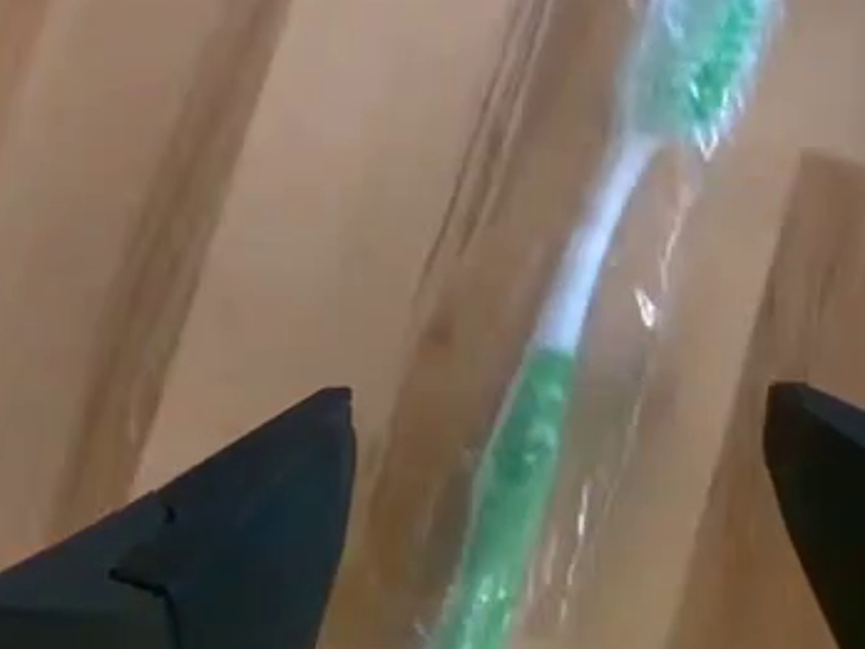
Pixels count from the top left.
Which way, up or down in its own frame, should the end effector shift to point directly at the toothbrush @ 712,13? The gripper should go up.
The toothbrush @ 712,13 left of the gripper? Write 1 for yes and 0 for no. 0
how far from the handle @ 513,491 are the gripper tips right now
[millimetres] roughly 17 mm
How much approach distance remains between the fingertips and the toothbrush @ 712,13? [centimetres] Around 3.7 cm forward.
